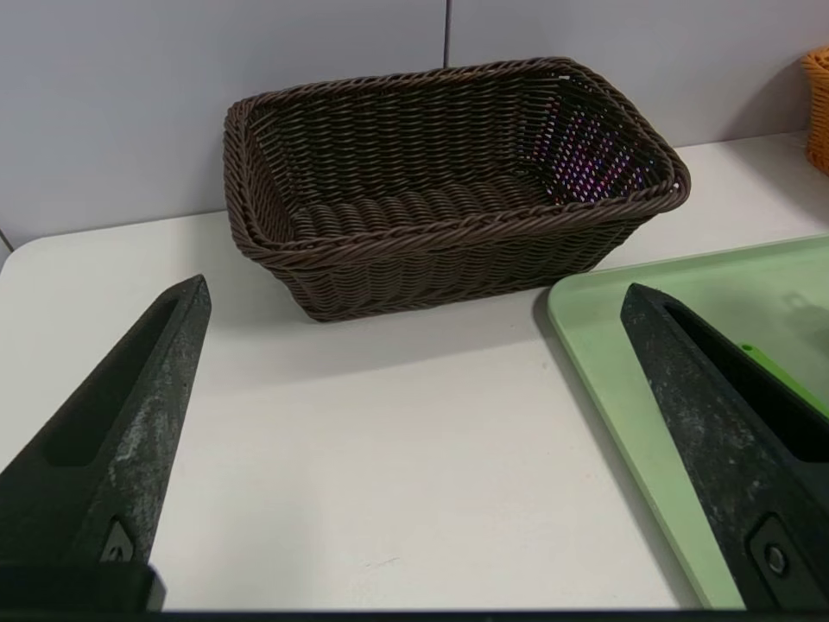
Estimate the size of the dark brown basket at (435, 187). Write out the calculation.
Physical size ≈ 29.8 cm
Edge pixels: (230, 216), (672, 149)
Size in the image = √((672 - 230)² + (216 - 149)²) = 447 px
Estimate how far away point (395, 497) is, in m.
0.321
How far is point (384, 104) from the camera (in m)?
0.454
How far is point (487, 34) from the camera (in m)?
0.445
